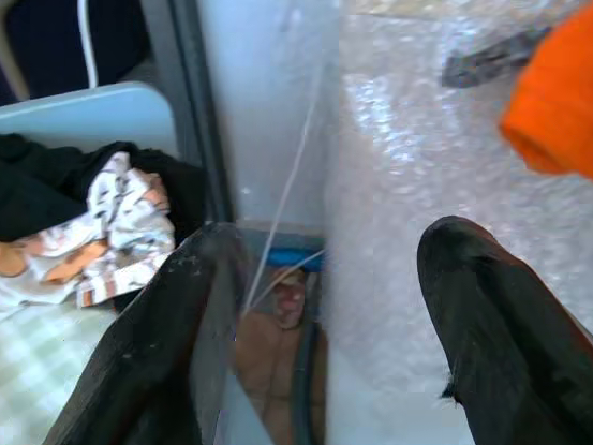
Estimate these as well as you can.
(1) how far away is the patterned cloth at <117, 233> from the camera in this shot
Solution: 326 millimetres
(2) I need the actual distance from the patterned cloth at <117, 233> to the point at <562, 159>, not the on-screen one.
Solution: 294 millimetres
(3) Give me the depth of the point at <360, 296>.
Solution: 361 millimetres
